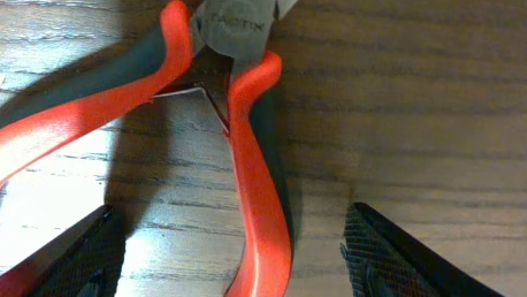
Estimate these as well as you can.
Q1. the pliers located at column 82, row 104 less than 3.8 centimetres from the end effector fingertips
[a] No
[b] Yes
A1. a

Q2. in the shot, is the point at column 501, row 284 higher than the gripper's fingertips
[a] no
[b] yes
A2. a

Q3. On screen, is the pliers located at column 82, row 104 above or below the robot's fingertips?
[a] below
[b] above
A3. b

